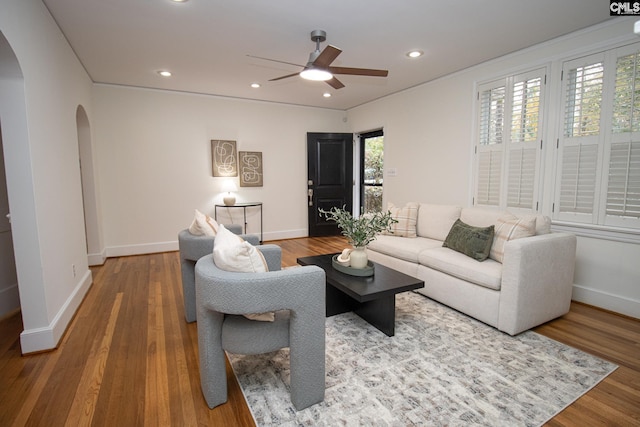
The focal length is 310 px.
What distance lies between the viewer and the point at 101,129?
4.74m

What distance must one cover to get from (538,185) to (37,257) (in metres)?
4.66

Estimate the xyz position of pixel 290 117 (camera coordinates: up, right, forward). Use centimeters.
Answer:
(191, -59, 617)

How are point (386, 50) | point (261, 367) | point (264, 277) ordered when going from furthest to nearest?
point (386, 50) > point (261, 367) > point (264, 277)

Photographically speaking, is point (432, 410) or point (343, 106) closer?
point (432, 410)

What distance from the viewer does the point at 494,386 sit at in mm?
1891

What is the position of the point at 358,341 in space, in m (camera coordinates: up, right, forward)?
(-1.00, 0.30, 2.42)

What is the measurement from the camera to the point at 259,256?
1767 mm

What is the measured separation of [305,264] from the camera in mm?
2994

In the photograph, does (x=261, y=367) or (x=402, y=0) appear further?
(x=402, y=0)

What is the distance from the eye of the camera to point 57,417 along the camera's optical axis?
1669 millimetres

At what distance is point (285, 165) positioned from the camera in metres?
6.21

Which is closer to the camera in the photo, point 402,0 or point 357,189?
point 402,0

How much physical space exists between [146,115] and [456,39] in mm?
4578

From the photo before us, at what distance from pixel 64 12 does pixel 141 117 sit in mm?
2363

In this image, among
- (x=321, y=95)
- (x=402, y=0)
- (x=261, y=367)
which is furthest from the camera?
(x=321, y=95)

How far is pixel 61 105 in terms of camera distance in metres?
2.95

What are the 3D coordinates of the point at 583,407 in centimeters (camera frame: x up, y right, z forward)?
(-109, 148, 174)

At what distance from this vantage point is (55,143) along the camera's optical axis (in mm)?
2688

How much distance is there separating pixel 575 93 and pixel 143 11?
4.15m

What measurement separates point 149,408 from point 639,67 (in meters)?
4.54

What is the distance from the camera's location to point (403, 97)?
5148mm

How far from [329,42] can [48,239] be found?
314 cm
